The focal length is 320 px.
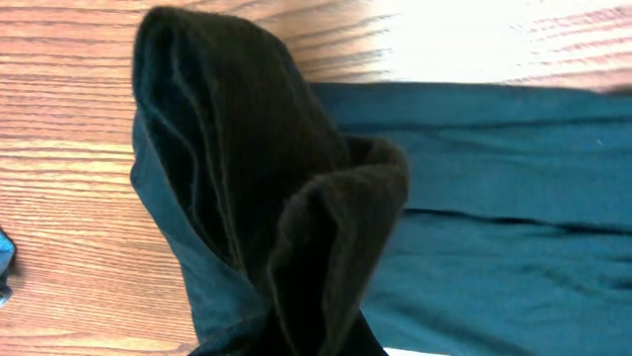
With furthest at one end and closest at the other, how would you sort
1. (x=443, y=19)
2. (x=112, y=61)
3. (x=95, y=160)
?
(x=95, y=160) → (x=112, y=61) → (x=443, y=19)

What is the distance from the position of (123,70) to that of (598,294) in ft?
1.019

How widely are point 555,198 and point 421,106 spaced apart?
0.091 meters

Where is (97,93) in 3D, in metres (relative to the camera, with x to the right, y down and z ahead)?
(-0.131, -0.050, 0.189)

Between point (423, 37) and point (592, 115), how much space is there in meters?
0.095

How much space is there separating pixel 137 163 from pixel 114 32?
7.5cm

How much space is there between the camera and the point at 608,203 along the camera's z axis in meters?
0.173

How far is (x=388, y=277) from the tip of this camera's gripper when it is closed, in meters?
0.123

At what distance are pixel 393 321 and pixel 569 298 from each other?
4.26 inches

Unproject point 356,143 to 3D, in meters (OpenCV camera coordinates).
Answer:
(0.021, -0.018, 0.169)

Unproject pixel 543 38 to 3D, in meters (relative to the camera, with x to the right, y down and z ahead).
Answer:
(0.110, -0.068, 0.154)

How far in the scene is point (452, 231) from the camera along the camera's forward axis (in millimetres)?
189

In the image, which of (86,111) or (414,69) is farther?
(86,111)

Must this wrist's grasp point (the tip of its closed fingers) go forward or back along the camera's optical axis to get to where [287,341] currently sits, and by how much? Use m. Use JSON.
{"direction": "back", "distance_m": 0.036}

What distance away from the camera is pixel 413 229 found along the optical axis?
0.628ft

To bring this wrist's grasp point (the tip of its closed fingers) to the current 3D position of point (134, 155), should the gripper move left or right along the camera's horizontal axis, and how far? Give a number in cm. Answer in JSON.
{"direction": "left", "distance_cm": 11.3}

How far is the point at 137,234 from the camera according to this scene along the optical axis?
0.221m

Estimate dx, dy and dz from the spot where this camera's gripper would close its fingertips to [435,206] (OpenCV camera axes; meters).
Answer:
(0.070, -0.018, 0.090)

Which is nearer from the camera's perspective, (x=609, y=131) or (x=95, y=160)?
(x=609, y=131)

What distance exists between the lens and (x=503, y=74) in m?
0.161

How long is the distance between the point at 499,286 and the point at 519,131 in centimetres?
9.7

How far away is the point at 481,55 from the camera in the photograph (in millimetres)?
160

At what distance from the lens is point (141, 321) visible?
0.817 feet

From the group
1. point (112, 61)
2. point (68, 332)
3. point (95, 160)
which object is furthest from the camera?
point (68, 332)

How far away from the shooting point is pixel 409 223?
19.1 cm

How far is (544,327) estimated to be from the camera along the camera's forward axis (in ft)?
0.669
